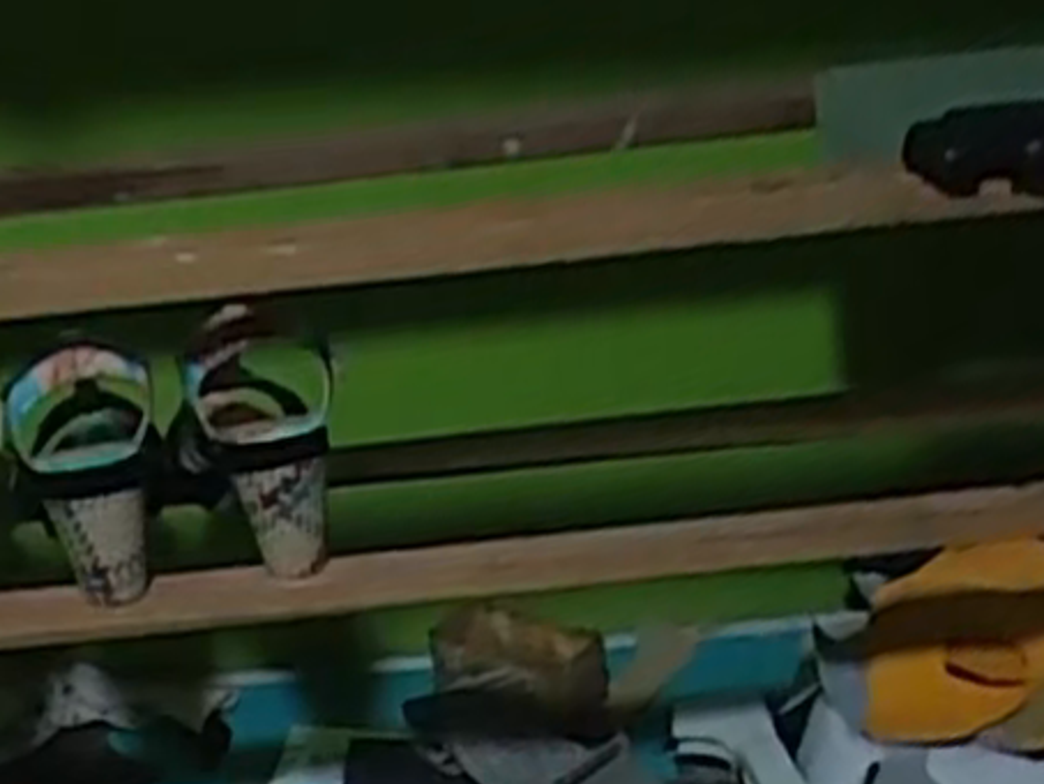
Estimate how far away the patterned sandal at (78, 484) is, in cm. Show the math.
Endpoints: (95, 342), (95, 603)
True size ≈ 14.2 cm
Size in pixels = 603 - 342 = 261 px
Focal length ≈ 1650 px
Depth = focal length × true size / size in pixels = 1650 × 14.2 / 261 = 89.8 cm
